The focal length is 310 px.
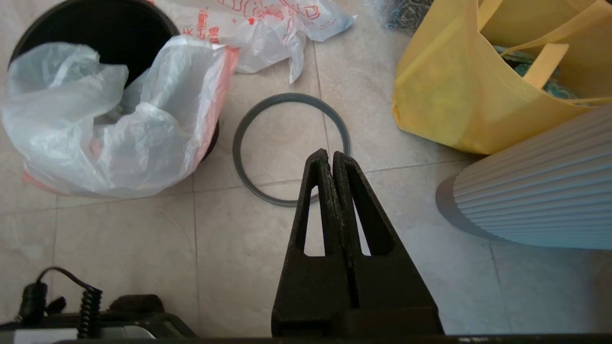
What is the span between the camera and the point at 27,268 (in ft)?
2.11

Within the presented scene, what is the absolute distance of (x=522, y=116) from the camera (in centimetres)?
40.6

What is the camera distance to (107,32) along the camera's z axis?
1.654ft

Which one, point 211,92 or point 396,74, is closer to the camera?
point 211,92

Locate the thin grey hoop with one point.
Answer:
(291, 148)

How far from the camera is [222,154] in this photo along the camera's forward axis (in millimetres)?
687

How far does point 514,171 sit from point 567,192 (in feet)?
0.28

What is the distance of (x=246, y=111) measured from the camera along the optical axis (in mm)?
703

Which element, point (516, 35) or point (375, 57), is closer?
point (516, 35)

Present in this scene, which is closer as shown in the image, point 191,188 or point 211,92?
point 211,92

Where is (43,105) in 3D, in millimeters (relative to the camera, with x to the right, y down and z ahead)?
(-352, -93, 403)

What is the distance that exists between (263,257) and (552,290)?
1.967 ft

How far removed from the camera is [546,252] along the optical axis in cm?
63.3

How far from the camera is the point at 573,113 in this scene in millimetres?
353

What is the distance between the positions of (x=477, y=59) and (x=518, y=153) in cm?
13.8

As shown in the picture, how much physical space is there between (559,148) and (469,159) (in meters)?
0.36

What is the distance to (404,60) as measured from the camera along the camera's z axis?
1.999 ft

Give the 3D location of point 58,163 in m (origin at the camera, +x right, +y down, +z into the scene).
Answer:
(-0.315, -0.014, 0.383)
